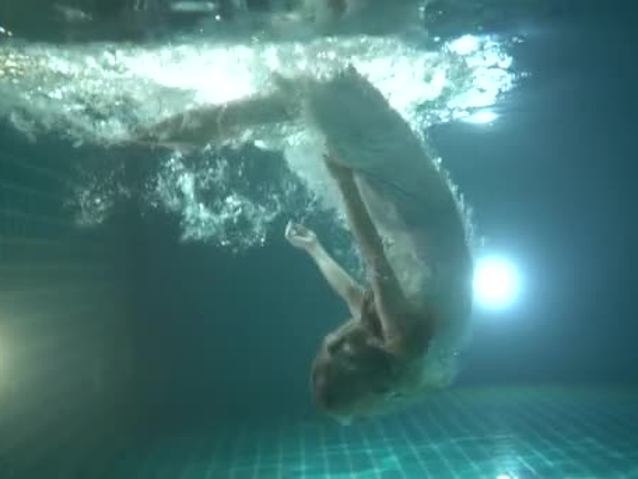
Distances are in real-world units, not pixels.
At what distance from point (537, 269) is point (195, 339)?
11.3m

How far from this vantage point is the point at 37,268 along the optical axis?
12.5 metres

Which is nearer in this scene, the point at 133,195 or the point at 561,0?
the point at 561,0

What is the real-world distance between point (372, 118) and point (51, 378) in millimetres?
9947

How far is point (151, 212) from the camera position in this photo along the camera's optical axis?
1896 cm

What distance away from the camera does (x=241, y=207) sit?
71.9ft

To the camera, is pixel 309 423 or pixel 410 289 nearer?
pixel 410 289

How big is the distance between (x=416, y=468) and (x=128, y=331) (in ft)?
36.8

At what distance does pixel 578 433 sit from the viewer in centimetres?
1073

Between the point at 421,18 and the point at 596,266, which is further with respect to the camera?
the point at 596,266

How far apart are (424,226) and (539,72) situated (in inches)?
345

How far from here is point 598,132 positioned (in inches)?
761

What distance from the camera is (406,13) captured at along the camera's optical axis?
8006 millimetres

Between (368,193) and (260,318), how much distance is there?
14167mm

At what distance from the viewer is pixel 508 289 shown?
18.7m

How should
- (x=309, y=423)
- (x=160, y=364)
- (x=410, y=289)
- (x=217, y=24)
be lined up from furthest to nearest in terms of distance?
(x=160, y=364) > (x=309, y=423) > (x=217, y=24) > (x=410, y=289)

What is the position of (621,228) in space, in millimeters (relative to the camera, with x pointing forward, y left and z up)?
(19855, -10068, 348)

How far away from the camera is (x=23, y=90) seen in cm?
1110

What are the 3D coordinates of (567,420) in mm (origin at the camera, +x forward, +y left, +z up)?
(11970, -4962, -3621)

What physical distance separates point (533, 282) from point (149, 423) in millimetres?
12529

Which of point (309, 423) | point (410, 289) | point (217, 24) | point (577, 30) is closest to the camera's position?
point (410, 289)

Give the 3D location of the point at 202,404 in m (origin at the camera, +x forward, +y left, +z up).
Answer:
(17.78, 3.39, -4.78)

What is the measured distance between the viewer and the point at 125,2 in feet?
23.7
